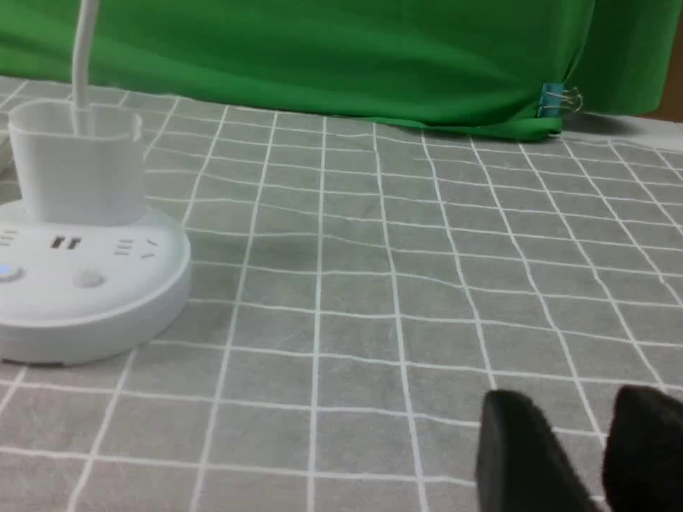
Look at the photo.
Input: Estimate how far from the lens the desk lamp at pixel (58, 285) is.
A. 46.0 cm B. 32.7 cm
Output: B. 32.7 cm
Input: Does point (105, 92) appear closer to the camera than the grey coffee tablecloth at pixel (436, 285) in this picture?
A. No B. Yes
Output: A. No
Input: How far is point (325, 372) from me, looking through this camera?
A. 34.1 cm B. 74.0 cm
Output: A. 34.1 cm
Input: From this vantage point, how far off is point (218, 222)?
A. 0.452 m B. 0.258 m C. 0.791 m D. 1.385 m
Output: A. 0.452 m
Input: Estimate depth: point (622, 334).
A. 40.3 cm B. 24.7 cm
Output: A. 40.3 cm
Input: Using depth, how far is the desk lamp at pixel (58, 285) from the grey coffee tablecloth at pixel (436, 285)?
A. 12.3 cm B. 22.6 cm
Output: B. 22.6 cm
